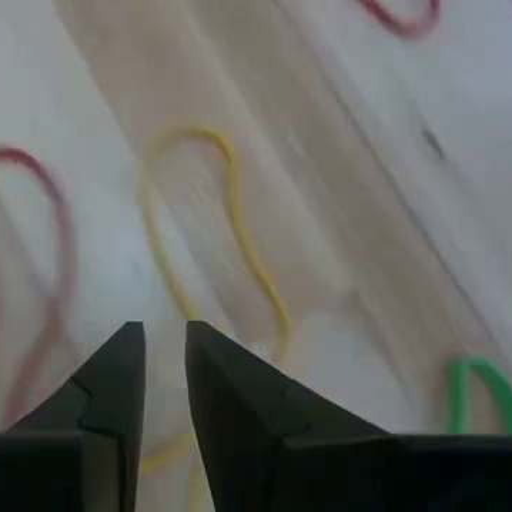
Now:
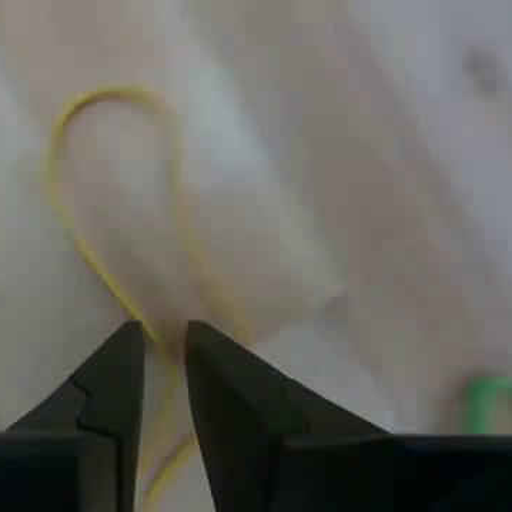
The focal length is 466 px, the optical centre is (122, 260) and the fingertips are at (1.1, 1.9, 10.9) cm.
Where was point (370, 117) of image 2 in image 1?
[365, 165]
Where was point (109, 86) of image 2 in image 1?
[189, 124]
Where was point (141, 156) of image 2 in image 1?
[212, 178]
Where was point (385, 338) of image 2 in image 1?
[388, 325]
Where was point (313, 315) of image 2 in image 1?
[334, 304]
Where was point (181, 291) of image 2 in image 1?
[238, 273]
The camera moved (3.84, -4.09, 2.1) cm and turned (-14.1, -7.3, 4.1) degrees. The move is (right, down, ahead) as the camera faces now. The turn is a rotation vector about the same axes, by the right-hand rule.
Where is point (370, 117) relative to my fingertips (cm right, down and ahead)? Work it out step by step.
Same point in image 1: (365, 165)
Lens distortion: small
Corrected for the turn = (365, 165) rotated by (14.1, 7.3, -4.1) degrees = (462, -2)
Disparity in y = -2 - 117 = -119 px
Pixels from centre = -2 - 260 = -262 px
Depth = (focal length × move down - pixels from centre × move ahead) / disparity = (466 × (-4.09) - (-262) × 2.1) / (-119) = (-1905.94 - (-550.2)) / (-119) = -1355.74 / (-119) = 11.4 cm
Right of the camera = (x - centre x) × depth / focal length = (370 - 122) × 11.4 / 466 = 6.1 cm
Down from the camera = (y - centre y) × depth / focal length = (117 - 260) × 11.4 / 466 = -3.5 cm
Offset = (right, down, depth) - fingertips = (6.1, -3.5, 11.4) - (1.1, 1.9, 10.9) = (5.0, -5.4, 0.5) cm
Would the fingertips close on that exact spot? no
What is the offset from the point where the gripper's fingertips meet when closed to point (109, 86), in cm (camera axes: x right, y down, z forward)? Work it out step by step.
Same point in image 1: (189, 124)
Lens distortion: small
Corrected for the turn = (189, 124) rotated by (14.1, 7.3, -4.1) degrees = (247, -27)
Disparity in x = 247 - 109 = 138 px
Pixels from centre = 247 - 122 = 125 px
Depth = (focal length × move right - pixels from centre × move ahead) / disparity = (466 × 3.84 - 125 × 2.1) / 138 = (1789.44 - 262.5) / 138 = 1526.94 / 138 = 11.1 cm
Right of the camera = (x - centre x) × depth / focal length = (109 - 122) × 11.1 / 466 = -0.3 cm
Down from the camera = (y - centre y) × depth / focal length = (86 - 260) × 11.1 / 466 = -4.1 cm
Offset = (right, down, depth) - fingertips = (-0.3, -4.1, 11.1) - (1.1, 1.9, 10.9) = (-1.4, -6.0, 0.2) cm
Would the fingertips close on that exact spot? no
